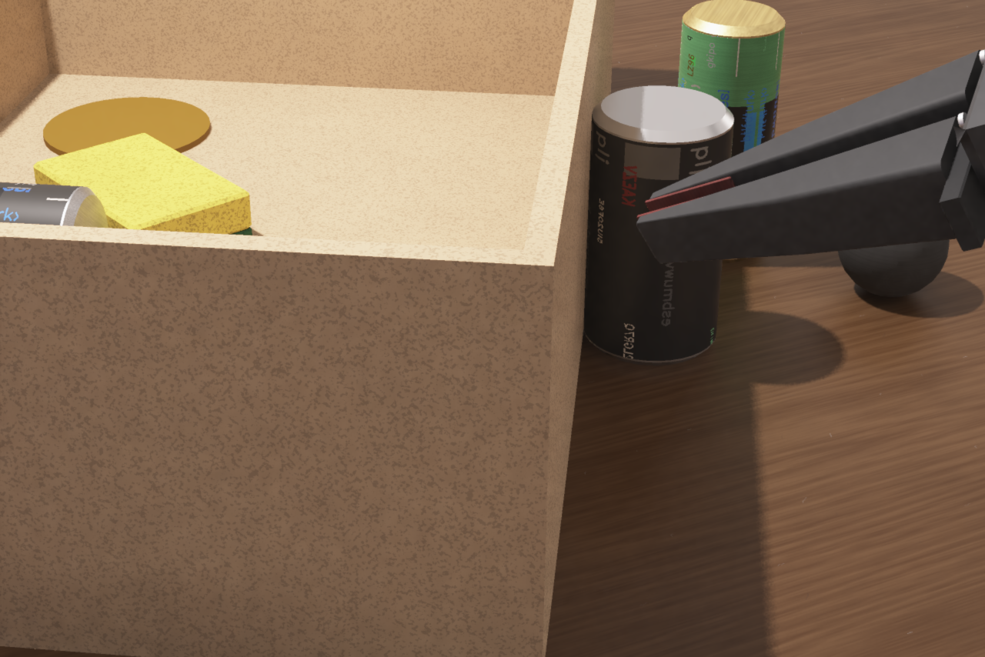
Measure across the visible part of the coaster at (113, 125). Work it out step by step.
Physical size ≈ 10.4 cm
Opposite edges: (44, 127), (209, 123)
Size in pixels = √((209 − 44)² + (127 − 123)²) = 165 px
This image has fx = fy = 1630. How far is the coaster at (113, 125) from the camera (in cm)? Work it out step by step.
Distance from the camera = focal length × physical size ÷ size in pixels = 1630 × 10.4 ÷ 165 = 102.7 cm
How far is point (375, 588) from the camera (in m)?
0.576
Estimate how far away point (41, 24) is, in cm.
111.8
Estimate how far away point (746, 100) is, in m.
0.842
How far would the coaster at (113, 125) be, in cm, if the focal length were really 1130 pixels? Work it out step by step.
Distance from the camera = focal length × physical size ÷ size in pixels = 1130 × 10.4 ÷ 165 = 71.2 cm
